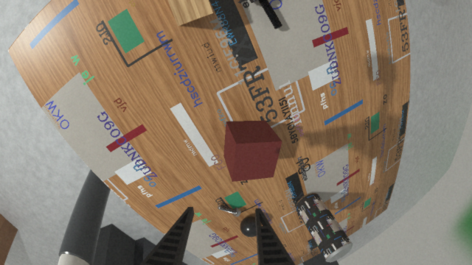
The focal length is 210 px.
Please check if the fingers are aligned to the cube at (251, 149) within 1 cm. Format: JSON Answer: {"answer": false}
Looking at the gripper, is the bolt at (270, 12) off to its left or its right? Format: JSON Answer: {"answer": "right"}
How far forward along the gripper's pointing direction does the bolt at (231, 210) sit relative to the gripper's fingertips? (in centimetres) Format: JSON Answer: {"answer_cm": 16.1}
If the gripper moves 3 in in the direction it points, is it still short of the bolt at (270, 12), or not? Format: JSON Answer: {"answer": true}
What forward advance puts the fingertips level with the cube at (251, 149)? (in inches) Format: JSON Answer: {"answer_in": 4.0}
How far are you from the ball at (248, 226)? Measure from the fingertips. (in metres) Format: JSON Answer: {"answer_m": 0.238}
